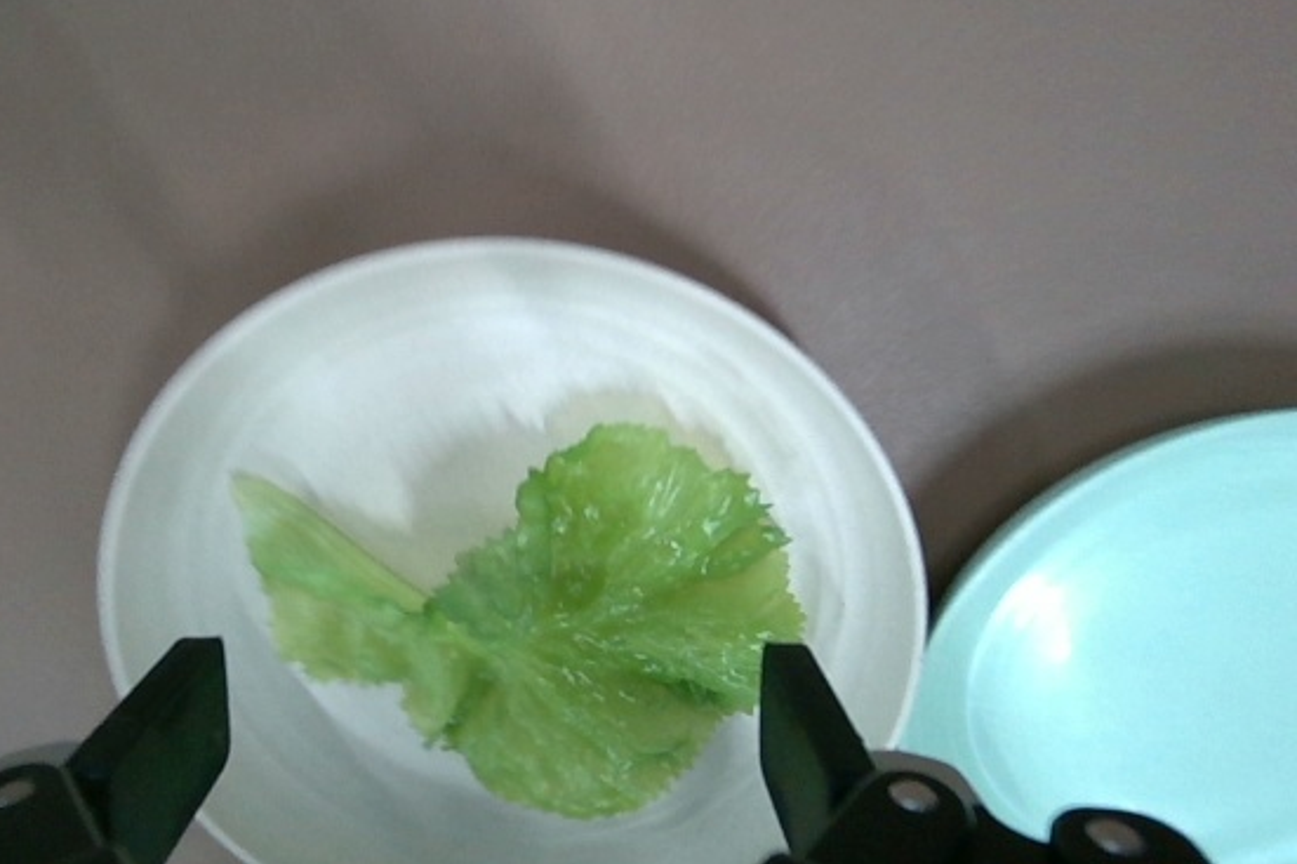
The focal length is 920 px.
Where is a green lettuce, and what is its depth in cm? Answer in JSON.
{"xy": [582, 650], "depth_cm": 26.5}
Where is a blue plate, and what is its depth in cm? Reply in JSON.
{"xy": [1112, 658], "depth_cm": 26.7}
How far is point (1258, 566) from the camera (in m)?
0.26
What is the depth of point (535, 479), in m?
0.24
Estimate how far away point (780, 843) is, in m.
0.27
